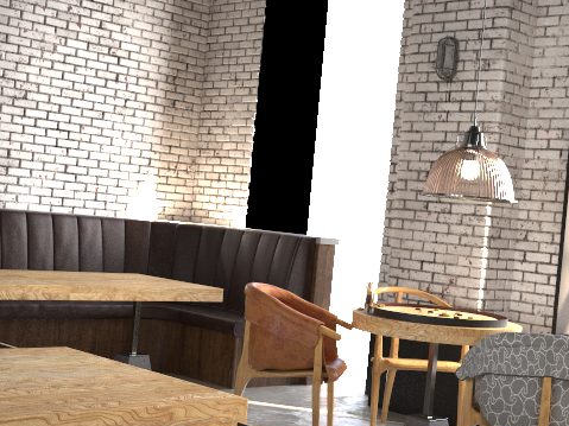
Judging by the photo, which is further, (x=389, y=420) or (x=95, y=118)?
(x=95, y=118)

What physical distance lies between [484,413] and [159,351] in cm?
406

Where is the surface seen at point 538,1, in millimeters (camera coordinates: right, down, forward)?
(1718, -1429, 7049)

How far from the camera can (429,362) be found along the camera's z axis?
577cm

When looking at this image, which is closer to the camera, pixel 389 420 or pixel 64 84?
pixel 389 420

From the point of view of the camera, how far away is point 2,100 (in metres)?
8.38

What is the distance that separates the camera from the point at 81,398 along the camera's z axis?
2869 mm

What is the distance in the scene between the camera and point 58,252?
26.9ft

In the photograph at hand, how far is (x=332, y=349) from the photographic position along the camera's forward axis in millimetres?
5986

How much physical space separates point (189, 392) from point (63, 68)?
6.07 metres

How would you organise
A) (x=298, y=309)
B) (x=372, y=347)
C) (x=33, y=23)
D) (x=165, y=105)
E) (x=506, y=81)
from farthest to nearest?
(x=165, y=105) → (x=33, y=23) → (x=372, y=347) → (x=506, y=81) → (x=298, y=309)

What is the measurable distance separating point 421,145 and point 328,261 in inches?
53.9

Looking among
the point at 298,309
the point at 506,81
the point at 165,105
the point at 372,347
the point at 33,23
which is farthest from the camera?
the point at 165,105

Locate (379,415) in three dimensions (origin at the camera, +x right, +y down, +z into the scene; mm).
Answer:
(642, 1370, 7067)

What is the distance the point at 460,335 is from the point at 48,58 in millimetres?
4720

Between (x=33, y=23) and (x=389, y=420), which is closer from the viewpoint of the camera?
(x=389, y=420)

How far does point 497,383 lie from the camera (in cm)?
443

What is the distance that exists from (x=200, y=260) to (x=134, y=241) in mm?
551

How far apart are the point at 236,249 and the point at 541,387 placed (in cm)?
440

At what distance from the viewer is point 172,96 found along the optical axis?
948cm

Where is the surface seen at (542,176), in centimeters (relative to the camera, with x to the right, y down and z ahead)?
(172, -25, 694)

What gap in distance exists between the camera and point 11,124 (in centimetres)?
844

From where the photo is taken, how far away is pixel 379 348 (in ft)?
20.5
